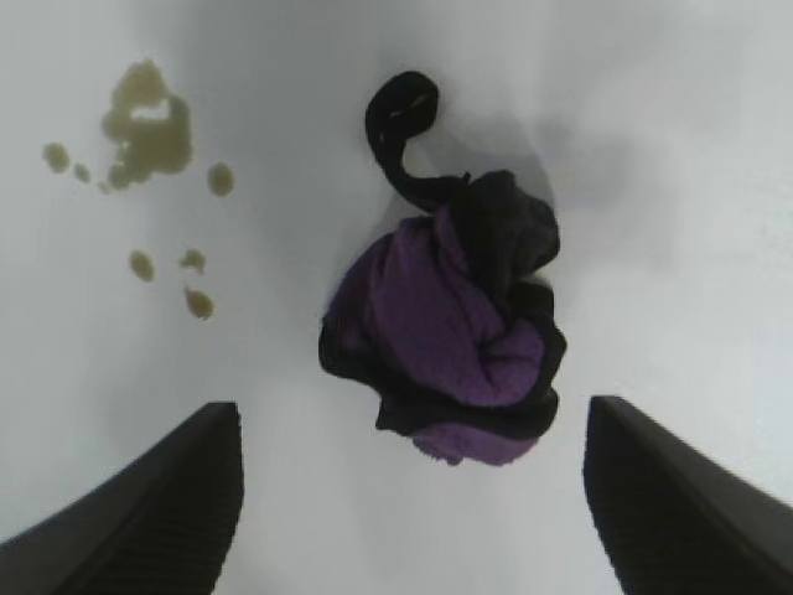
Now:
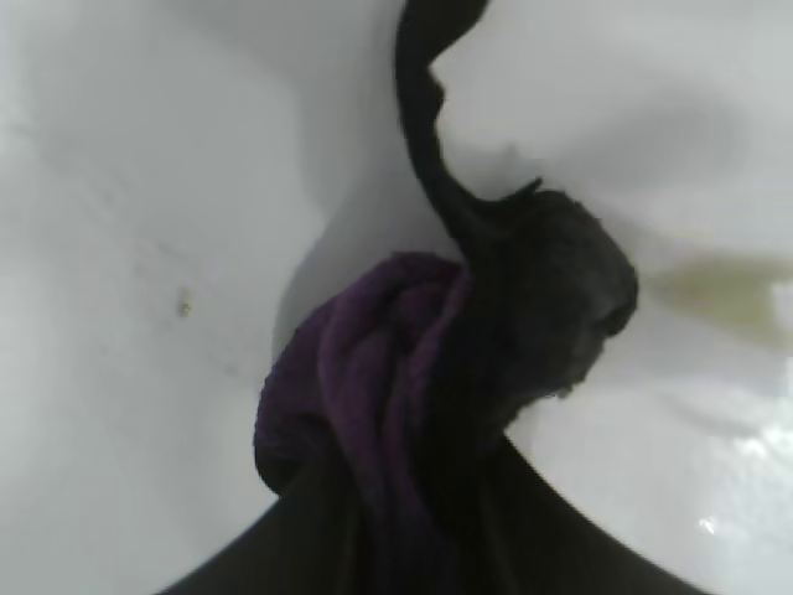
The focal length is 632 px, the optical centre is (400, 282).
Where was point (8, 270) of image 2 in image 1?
out of view
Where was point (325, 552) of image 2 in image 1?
on the gripper
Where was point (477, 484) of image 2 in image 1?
on the gripper
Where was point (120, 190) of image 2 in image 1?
out of view
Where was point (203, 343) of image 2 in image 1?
out of view
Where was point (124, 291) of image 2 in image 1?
out of view
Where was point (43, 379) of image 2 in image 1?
out of view
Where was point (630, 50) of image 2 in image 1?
out of view
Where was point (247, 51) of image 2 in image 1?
out of view
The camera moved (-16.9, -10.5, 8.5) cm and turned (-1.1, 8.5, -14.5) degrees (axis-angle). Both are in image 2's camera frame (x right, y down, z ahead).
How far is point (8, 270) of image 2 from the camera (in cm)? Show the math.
Same point in image 1: out of view, so can't triangulate
Depth by eye ~ 16.2 cm
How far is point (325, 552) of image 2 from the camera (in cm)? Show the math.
Same point in image 1: it moves with the camera, so can't triangulate
Depth by eye ~ 7.1 cm
